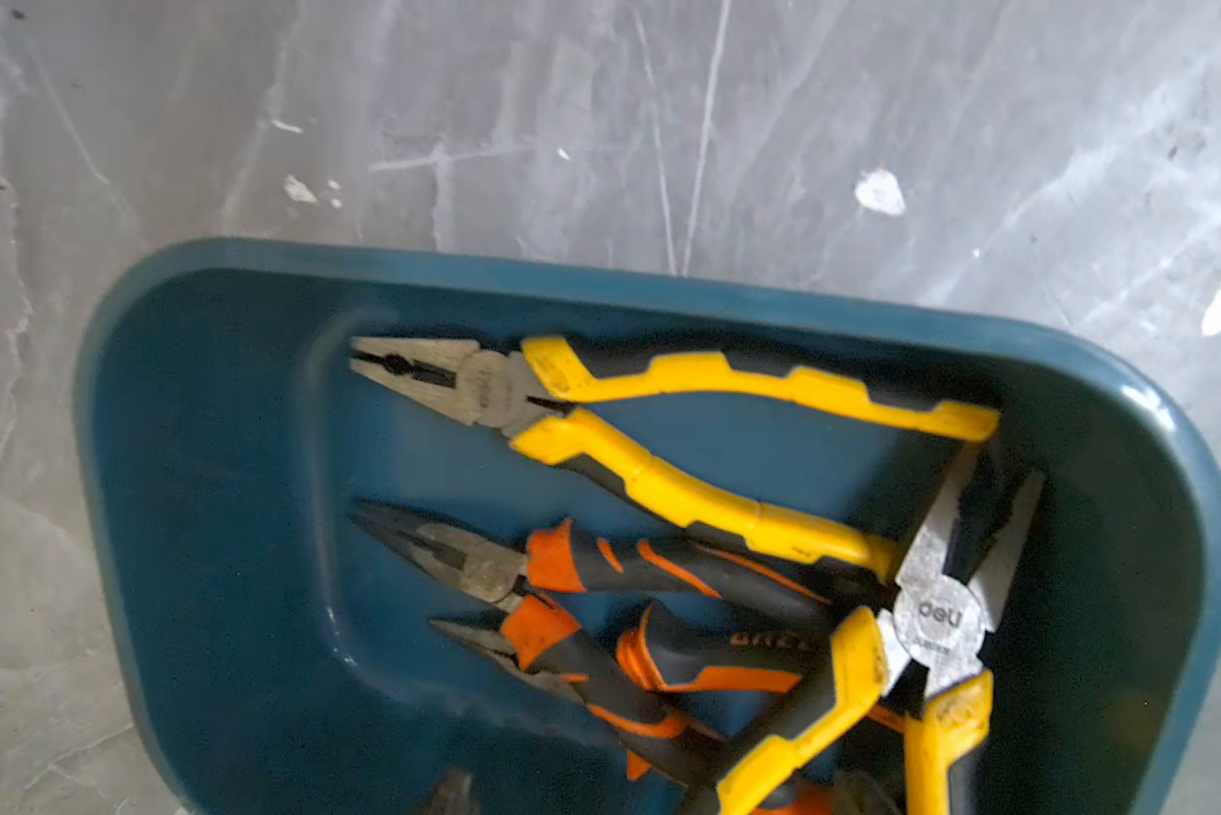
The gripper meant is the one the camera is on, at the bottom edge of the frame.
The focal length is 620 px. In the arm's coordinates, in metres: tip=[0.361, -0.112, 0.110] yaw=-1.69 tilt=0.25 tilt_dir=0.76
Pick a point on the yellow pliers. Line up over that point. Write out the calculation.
Yellow pliers: at (938, 616)
Where the gripper would land: (700, 555)
Error right in the picture ≈ 0.059 m
Error up in the picture ≈ -0.003 m
Picture right, in the arm's axes = (cos(yaw), sin(yaw)) = (cos(-1.69), sin(-1.69)) = (-0.119, -0.993)
Picture up, in the arm's axes = (-sin(yaw), cos(yaw)) = (0.993, -0.119)
Move = error right * picture right + error up * picture up = 0.059 * (-0.119, -0.993) + (-0.003) * (0.993, -0.119) = (-0.010, -0.058) m
Target = tip + move = (0.361, -0.112) + (-0.010, -0.058) = (0.351, -0.170) m
Length of the move = sqrt((-0.010)^2 + (-0.058)^2) = 0.059 m
Lined up before moving (within 0.02 m)? 0.059 >= 0.02, so no
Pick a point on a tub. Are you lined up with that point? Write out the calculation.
Tub: at (183, 497)
Where the gripper would land: (700, 555)
Error right in the picture ≈ -0.142 m
Error up in the picture ≈ 0.015 m
Picture right, in the arm's axes = (cos(yaw), sin(yaw)) = (cos(-1.69), sin(-1.69)) = (-0.119, -0.993)
Picture up, in the arm's axes = (-sin(yaw), cos(yaw)) = (0.993, -0.119)
Move = error right * picture right + error up * picture up = -0.142 * (-0.119, -0.993) + 0.015 * (0.993, -0.119) = (0.032, 0.139) m
Target = tip + move = (0.361, -0.112) + (0.032, 0.139) = (0.393, 0.027) m
Length of the move = sqrt(0.032^2 + 0.139^2) = 0.143 m
Lined up (within 0.02 m)? 0.143 >= 0.02, so no
